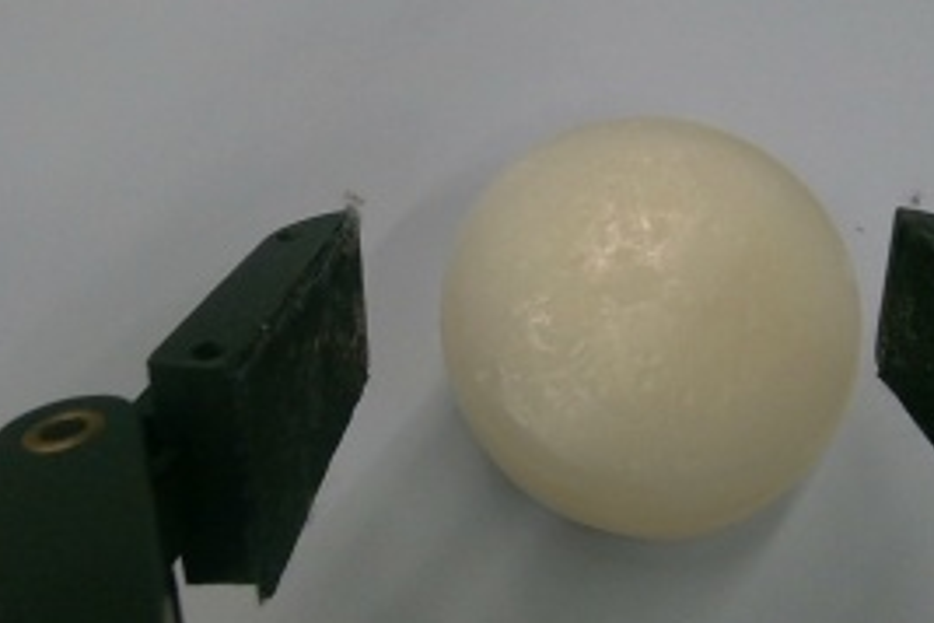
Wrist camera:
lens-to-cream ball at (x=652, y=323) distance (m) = 0.110
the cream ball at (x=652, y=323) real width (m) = 0.061
